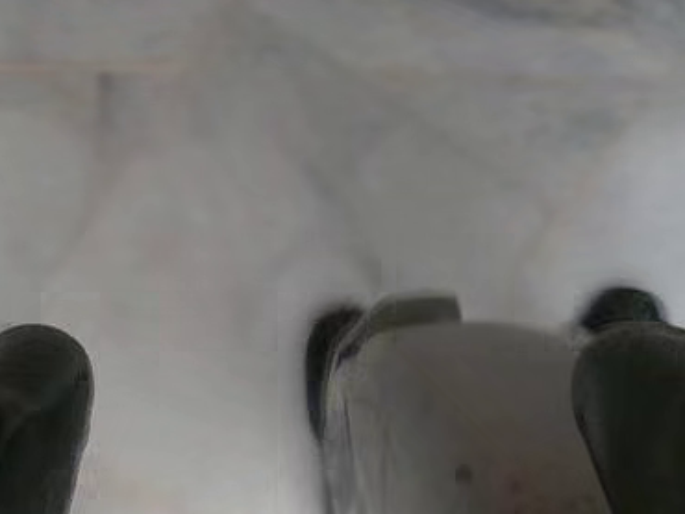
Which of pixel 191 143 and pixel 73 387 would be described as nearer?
pixel 73 387

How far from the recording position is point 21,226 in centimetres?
53.0

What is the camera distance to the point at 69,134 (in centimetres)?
53.1

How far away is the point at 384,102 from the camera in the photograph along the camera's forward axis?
54.8cm

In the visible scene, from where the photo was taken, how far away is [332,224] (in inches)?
21.46

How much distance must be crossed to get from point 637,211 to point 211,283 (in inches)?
12.26

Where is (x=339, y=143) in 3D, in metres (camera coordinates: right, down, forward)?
(-0.003, -0.080, 0.546)

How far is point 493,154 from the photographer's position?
1.812 ft

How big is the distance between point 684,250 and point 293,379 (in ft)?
0.978

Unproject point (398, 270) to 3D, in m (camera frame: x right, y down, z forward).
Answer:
(0.040, 0.011, 0.548)

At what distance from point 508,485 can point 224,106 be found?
1.515ft

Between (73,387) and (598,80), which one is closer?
(73,387)

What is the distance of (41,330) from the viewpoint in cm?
9.6

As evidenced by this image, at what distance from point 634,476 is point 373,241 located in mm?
465

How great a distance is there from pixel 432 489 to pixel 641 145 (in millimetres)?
489

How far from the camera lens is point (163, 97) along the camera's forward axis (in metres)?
0.535

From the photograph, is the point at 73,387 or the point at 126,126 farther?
the point at 126,126

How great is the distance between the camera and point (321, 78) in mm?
544

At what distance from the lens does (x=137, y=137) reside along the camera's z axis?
1.752ft

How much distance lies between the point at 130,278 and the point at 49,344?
461 millimetres

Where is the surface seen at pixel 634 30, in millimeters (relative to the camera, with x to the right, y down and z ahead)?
(205, -159, 559)
